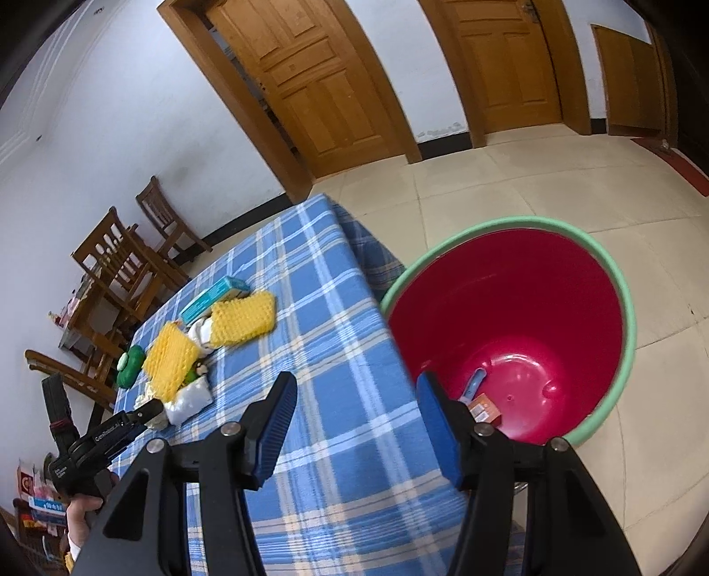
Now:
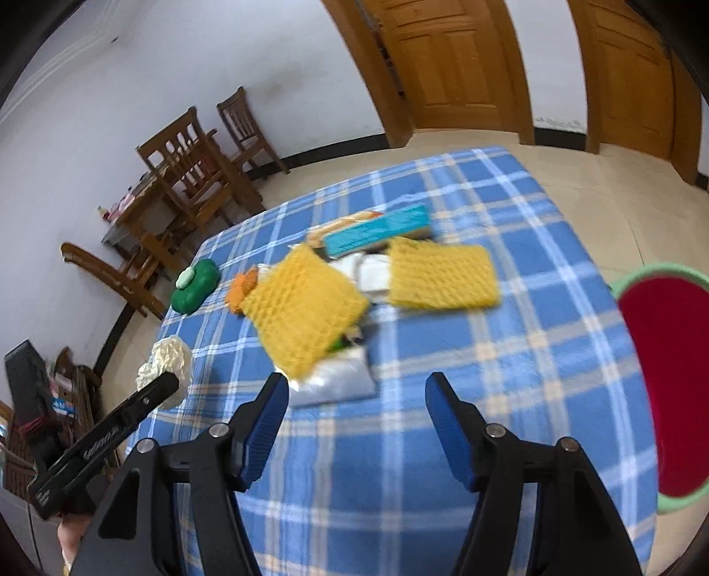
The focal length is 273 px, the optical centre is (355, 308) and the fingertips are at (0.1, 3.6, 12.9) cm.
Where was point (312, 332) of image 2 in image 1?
[172, 373]
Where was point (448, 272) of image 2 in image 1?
[242, 317]
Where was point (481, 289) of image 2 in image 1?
[257, 322]
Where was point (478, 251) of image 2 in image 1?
[262, 295]
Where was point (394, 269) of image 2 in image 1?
[213, 324]
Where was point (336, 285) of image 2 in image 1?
[183, 342]
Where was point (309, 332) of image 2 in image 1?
[171, 373]
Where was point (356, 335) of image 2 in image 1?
[203, 371]
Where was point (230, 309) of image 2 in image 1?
[148, 375]
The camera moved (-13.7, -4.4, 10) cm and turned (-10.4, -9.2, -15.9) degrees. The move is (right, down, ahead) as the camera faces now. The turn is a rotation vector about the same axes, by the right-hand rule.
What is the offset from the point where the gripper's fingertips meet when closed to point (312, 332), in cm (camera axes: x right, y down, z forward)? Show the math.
In image 1: (172, 373)
Lens distortion: too large to triangulate
Depth by eye ≈ 18.2 cm
Right of the camera = (x - centre x) * depth / focal length = (312 - 355) * 18.2 / 273 = -2.9 cm
Down from the camera = (y - centre y) * depth / focal length = (332 - 308) * 18.2 / 273 = 1.6 cm
Offset = (right, down, depth) - fingertips = (-2.9, 1.6, 18.2) - (0.1, 3.6, 12.9) = (-3.0, -2.0, 5.3) cm
Is that point where the fingertips would close? no
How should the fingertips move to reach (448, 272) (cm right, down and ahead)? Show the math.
In image 1: (242, 317)
Lens distortion: too large to triangulate
Depth by eye ≈ 19.0 cm
Right of the camera ≈ 6.8 cm
Down from the camera ≈ -2.6 cm
Offset = (right, down, depth) - fingertips = (6.8, -2.6, 19.0) - (0.1, 3.6, 12.9) = (6.7, -6.2, 6.1) cm
Is that point where the fingertips would close? no
